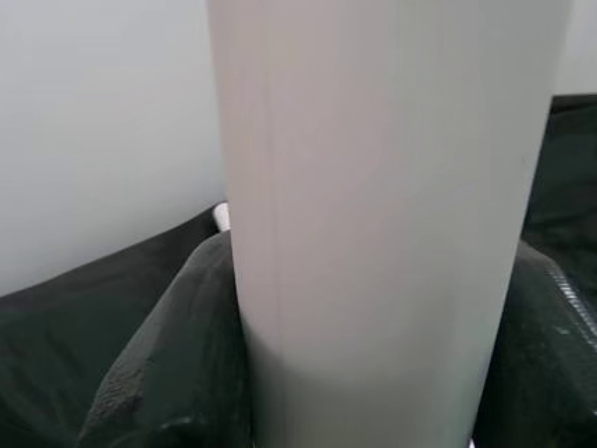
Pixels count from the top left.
Can you tell if the white table leg tube at column 390, row 166 is more than 2 cm away from the camera?
[A] Yes [B] No
Answer: [A]
Can you tell if the spot at column 304, row 263 is more than 9 cm away from the camera?
[A] No [B] Yes
Answer: [A]
Can you tell if the spot at column 361, row 349 is more than 9 cm away from the camera?
[A] Yes [B] No
Answer: [B]
